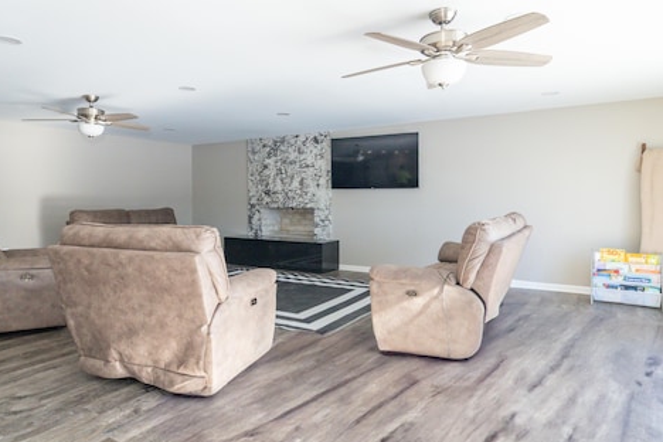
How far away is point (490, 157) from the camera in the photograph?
20.1 feet

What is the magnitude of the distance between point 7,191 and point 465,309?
617 centimetres

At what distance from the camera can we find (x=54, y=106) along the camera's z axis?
204 inches

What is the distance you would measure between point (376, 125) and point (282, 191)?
2041 mm

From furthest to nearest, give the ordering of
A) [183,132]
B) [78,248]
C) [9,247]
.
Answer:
[183,132] > [9,247] > [78,248]

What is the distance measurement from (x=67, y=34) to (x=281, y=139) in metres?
4.91

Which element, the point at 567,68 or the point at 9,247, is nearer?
the point at 567,68

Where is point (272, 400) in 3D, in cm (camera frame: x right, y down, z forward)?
(-35, 104, 265)

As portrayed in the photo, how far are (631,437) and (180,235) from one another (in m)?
2.48

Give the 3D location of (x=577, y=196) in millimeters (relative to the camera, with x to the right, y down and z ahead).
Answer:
(2959, -307, 5712)

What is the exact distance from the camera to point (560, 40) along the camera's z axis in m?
3.33

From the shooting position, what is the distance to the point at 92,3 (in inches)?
98.2

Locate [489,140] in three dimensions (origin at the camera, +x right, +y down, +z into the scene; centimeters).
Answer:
(207, -106, 615)

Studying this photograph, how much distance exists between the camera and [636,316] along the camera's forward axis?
469cm

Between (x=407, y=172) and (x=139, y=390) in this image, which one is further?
(x=407, y=172)

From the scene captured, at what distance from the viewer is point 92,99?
15.7ft

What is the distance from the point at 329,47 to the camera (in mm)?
3319

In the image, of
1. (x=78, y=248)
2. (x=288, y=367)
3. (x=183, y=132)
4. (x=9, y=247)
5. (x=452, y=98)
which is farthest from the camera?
(x=183, y=132)

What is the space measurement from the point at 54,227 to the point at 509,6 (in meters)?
6.65

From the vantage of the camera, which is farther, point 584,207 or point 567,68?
point 584,207

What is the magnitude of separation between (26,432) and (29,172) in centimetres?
526

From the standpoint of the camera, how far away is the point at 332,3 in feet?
8.50

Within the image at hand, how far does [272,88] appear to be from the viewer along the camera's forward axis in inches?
178
